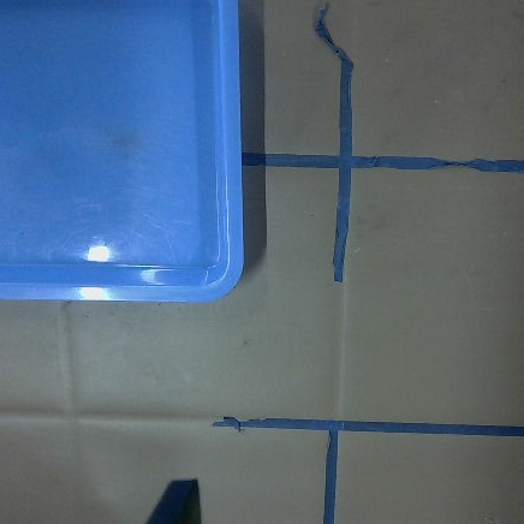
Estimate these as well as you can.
Question: Does aligning the hand with the blue tray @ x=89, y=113 involve moving right?
Answer: no

Question: What forward distance along the gripper's pointing direction separates the fingertips from the blue tray? Measure in millimetres. Roughly is fine.
Answer: 314 millimetres

